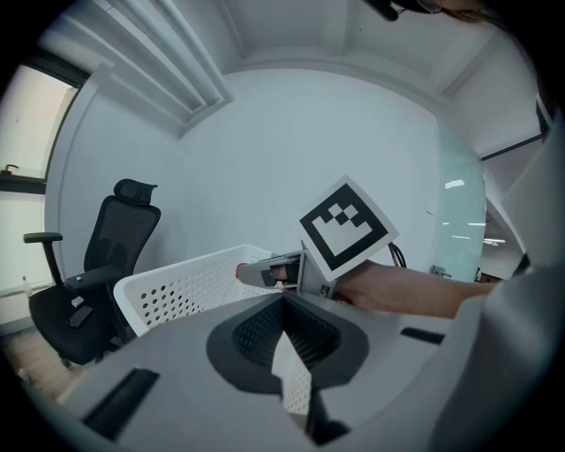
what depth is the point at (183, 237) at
Close to 96.5 centimetres.

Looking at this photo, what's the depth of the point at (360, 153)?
The point at (360, 153) sits about 78.8 centimetres away.

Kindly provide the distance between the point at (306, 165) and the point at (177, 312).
93.4 centimetres

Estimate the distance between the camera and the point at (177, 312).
About 16.5 centimetres from the camera.

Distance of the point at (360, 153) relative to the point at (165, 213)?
Looks like 168.8 centimetres.

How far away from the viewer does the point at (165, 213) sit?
99.6 centimetres or so.

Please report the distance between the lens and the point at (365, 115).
77.3 centimetres.

